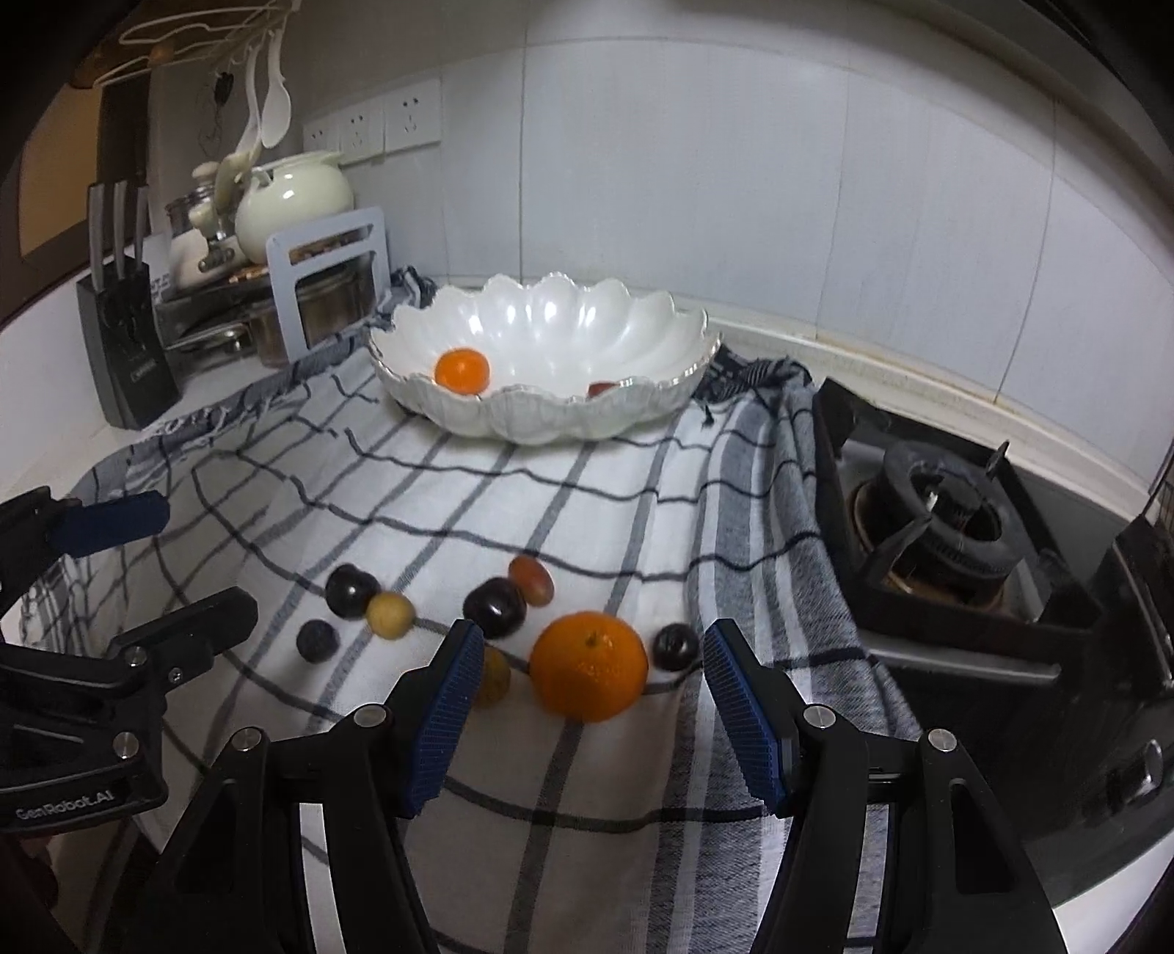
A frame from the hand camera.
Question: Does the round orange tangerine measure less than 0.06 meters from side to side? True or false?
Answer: true

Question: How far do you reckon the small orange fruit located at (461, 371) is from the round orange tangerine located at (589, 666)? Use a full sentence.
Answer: The estimated distance from the round orange tangerine to the small orange fruit is 0.268 meters.

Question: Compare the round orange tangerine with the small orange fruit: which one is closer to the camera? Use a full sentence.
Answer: Of the round orange tangerine and the small orange fruit, the lower depth value goes to the round orange tangerine.

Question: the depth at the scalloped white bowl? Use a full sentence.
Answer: Relative to the camera, the scalloped white bowl sits at a depth of 0.447 meters.

